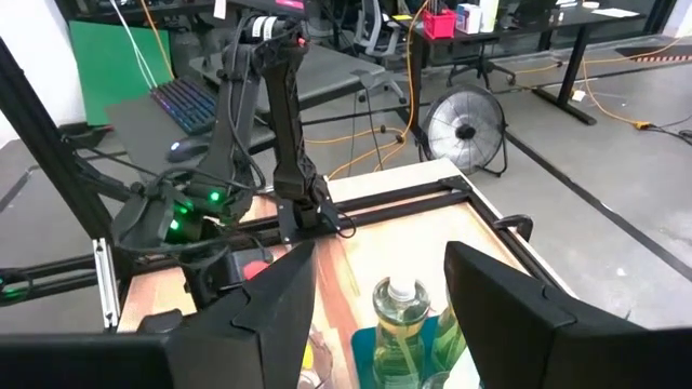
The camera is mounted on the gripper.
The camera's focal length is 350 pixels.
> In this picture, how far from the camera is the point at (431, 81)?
Approx. 359.5 centimetres.
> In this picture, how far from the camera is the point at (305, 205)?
Approx. 71.7 centimetres.
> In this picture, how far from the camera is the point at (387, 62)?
Approx. 349.5 centimetres.
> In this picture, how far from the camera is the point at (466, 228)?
Approx. 73.8 centimetres.
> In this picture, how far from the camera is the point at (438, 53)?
Approx. 376.1 centimetres.
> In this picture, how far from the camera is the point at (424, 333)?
Approx. 50.2 centimetres.
